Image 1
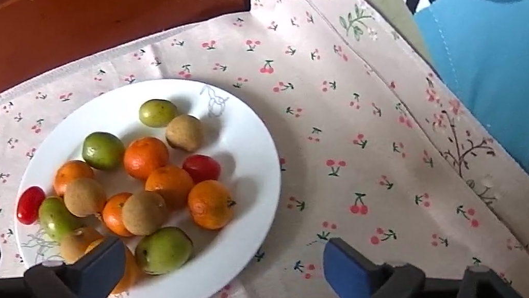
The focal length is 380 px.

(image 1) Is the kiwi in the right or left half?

left

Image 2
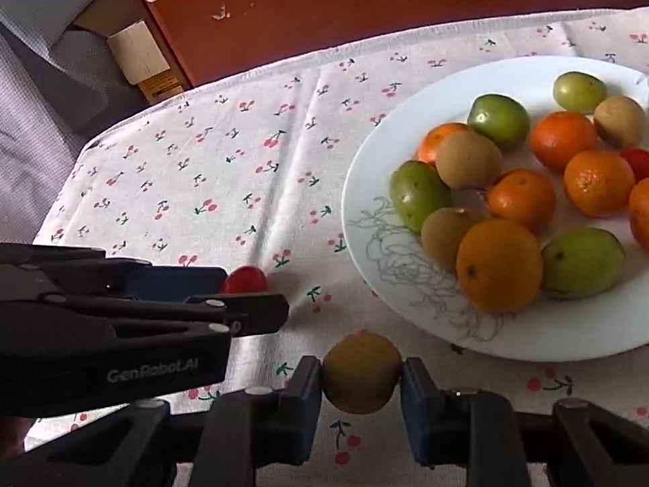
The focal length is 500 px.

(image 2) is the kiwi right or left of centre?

right

